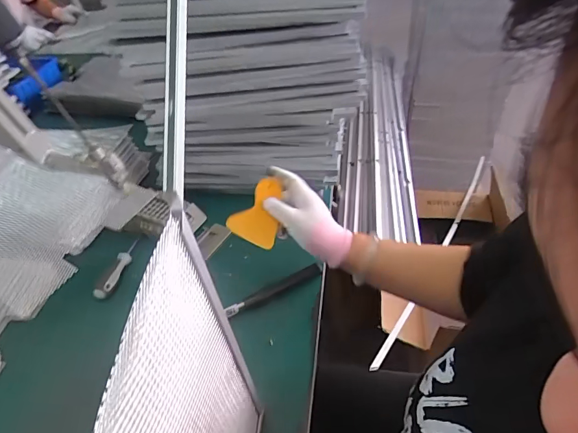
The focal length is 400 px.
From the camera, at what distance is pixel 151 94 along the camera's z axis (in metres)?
0.597

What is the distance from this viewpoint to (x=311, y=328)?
579 mm

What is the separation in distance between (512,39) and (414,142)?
1.608 ft

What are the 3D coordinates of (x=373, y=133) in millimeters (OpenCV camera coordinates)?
(242, -238, 1139)

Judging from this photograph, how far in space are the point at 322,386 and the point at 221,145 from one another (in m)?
0.461

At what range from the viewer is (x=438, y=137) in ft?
5.438

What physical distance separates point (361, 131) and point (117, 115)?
664 millimetres

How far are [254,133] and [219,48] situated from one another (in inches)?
6.42

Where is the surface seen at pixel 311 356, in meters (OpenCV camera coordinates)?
(0.031, 0.197, 0.564)

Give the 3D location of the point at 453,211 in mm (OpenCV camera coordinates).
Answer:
(499, -15, 1216)

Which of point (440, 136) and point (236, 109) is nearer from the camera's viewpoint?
point (236, 109)

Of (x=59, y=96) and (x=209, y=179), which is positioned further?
(x=59, y=96)

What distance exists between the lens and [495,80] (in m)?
1.537

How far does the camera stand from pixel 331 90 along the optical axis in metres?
0.618

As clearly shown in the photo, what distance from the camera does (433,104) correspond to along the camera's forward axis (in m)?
1.545

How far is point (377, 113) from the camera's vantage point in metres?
1.165

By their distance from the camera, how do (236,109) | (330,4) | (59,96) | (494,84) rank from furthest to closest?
(494,84), (59,96), (236,109), (330,4)

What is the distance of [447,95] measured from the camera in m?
1.533

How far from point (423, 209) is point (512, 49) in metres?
0.762

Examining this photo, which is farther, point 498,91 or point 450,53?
point 498,91

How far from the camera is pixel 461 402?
29.5 centimetres

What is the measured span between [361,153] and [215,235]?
20.79 inches

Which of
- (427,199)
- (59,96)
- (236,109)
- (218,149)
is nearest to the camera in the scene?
(236,109)
